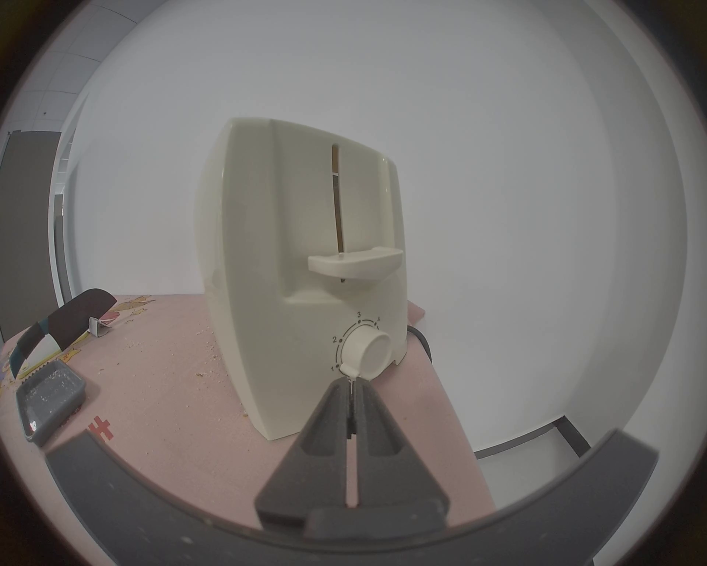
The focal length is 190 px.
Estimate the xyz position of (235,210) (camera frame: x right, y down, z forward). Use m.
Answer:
(-0.044, -0.027, 0.062)

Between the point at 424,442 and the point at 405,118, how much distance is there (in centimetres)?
45.1

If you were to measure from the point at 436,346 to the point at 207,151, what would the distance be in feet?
2.22

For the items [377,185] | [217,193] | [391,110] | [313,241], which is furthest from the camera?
[391,110]

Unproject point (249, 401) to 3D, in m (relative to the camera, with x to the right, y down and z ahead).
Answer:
(-0.053, 0.061, 0.082)

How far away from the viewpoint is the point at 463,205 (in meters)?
0.31

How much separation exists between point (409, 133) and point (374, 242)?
323 mm

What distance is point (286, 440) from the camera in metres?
0.08

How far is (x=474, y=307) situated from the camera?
1.178 ft

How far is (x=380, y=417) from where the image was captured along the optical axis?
0.06 m

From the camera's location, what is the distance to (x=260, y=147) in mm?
63

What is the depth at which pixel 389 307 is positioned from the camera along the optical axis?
122mm

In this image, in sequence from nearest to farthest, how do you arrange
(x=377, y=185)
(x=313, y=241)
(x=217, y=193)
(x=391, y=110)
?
(x=217, y=193) < (x=313, y=241) < (x=377, y=185) < (x=391, y=110)

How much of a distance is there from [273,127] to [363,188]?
59 mm

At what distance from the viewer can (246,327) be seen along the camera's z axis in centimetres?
7.0

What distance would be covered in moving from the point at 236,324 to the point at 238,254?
2.8cm

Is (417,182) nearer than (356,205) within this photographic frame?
No

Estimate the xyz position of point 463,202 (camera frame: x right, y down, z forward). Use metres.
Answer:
(0.208, -0.150, 0.312)

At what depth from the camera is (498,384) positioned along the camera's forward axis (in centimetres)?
36.0

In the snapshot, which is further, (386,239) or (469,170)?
(469,170)

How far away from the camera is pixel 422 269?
0.35m

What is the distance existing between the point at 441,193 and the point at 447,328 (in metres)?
0.27
